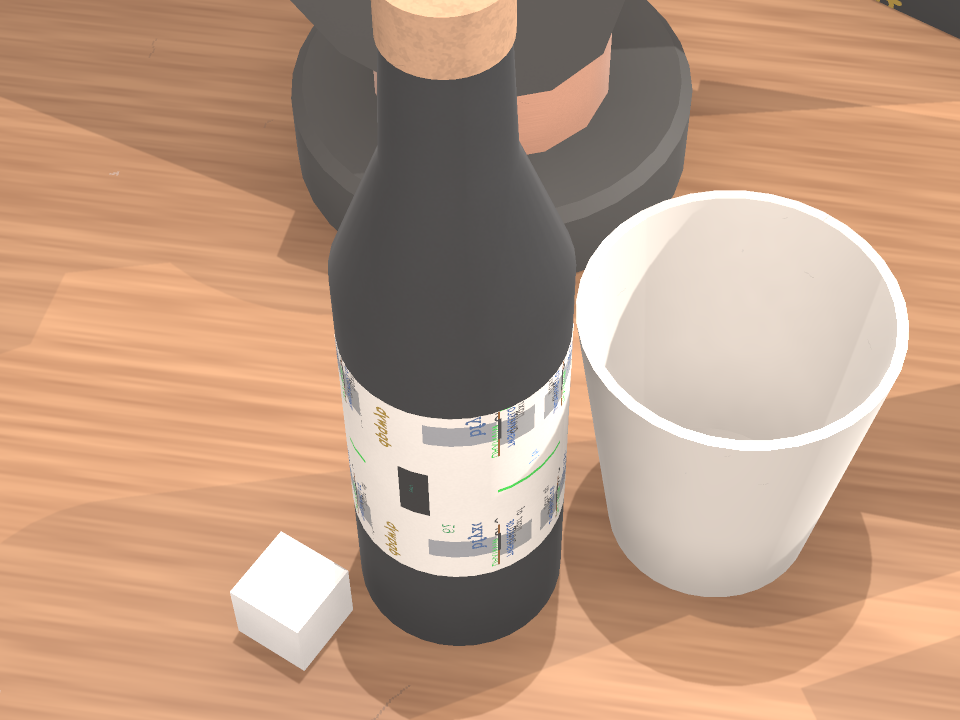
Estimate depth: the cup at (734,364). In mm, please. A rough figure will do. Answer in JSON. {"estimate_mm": 560}
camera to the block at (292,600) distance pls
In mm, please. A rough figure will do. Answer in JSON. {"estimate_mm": 522}
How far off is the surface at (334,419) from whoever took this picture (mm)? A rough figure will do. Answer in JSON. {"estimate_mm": 589}
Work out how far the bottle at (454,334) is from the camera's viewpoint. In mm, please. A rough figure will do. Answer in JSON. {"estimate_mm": 425}
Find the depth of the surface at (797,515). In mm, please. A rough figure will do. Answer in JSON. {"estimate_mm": 509}
